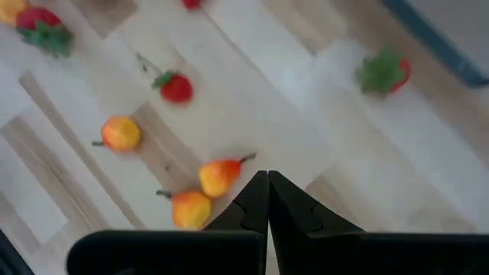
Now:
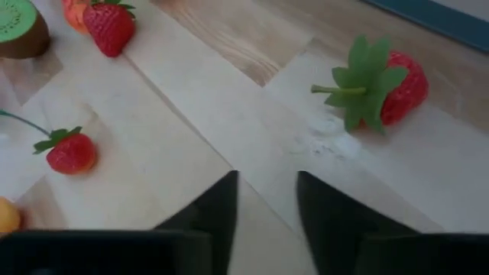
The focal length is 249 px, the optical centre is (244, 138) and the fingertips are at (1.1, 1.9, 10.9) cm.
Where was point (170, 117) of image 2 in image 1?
[248, 69]
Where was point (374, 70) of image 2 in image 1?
[390, 68]
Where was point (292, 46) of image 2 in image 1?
[335, 30]
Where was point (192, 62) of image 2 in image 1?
[262, 27]
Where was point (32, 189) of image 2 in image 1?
[139, 110]
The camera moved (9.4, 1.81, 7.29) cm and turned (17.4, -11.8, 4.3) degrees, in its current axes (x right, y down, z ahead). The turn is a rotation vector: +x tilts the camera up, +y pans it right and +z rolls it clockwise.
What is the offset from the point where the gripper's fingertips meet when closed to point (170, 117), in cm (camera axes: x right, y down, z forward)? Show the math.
In image 1: (248, 69)
Lens distortion: small
With the camera's turn undone = (248, 69) rotated by (-17.4, 11.8, -4.3) degrees = (297, 144)
Disparity in x = 297 - 170 = 127 px
Pixels from centre = 297 - 244 = 53 px
Depth = (focal length * move right - pixels from centre * move ahead) / disparity = (249 * 9.4 - 53 * 7.29) / 127 = (2340.6 - 386.37) / 127 = 1954.23 / 127 = 15.4 cm
Right of the camera = (x - centre x) * depth / focal length = (170 - 244) * 15.4 / 249 = -4.6 cm
Down from the camera = (y - centre y) * depth / focal length = (117 - 138) * 15.4 / 249 = -1.3 cm
Offset = (right, down, depth) - fingertips = (-4.6, -1.3, 15.4) - (1.1, 1.9, 10.9) = (-5.7, -3.2, 4.5) cm
Between the fingers? no
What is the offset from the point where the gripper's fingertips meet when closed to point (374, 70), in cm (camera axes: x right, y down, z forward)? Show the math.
In image 1: (390, 68)
Lens distortion: small
With the camera's turn undone = (390, 68) rotated by (-17.4, 11.8, -4.3) degrees = (456, 127)
Disparity in x = 456 - 374 = 82 px
Pixels from centre = 456 - 244 = 212 px
Depth = (focal length * move right - pixels from centre * move ahead) / disparity = (249 * 9.4 - 212 * 7.29) / 82 = (2340.6 - 1545.48) / 82 = 795.12 / 82 = 9.7 cm
Right of the camera = (x - centre x) * depth / focal length = (374 - 244) * 9.7 / 249 = 5.1 cm
Down from the camera = (y - centre y) * depth / focal length = (70 - 138) * 9.7 / 249 = -2.6 cm
Offset = (right, down, depth) - fingertips = (5.1, -2.6, 9.7) - (1.1, 1.9, 10.9) = (4.0, -4.5, -1.2) cm
Between the fingers? no
